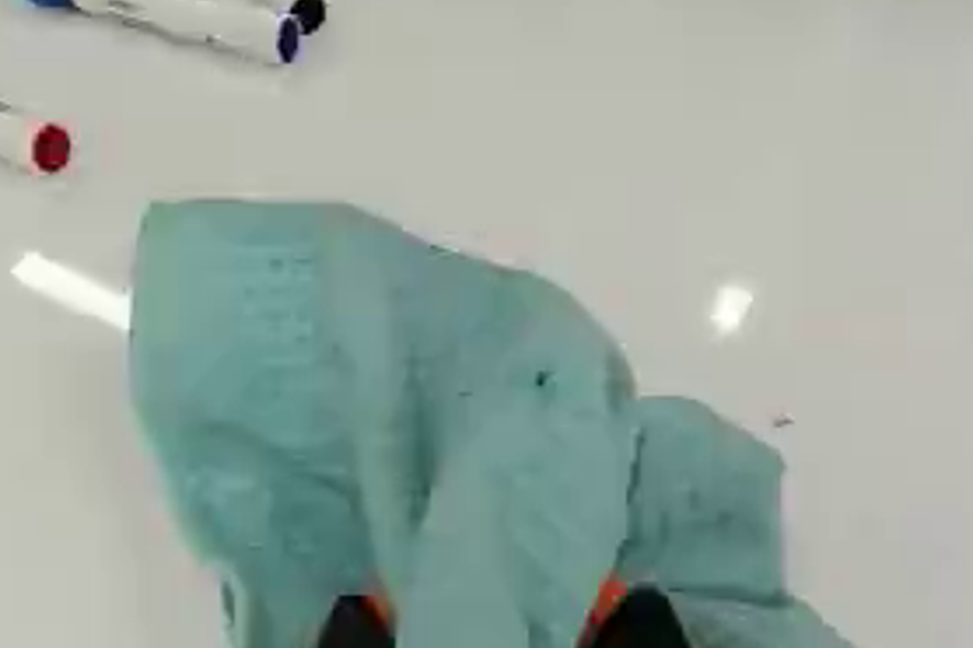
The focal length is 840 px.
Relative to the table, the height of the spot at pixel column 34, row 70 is 0.0 cm.
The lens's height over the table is 20.2 cm.
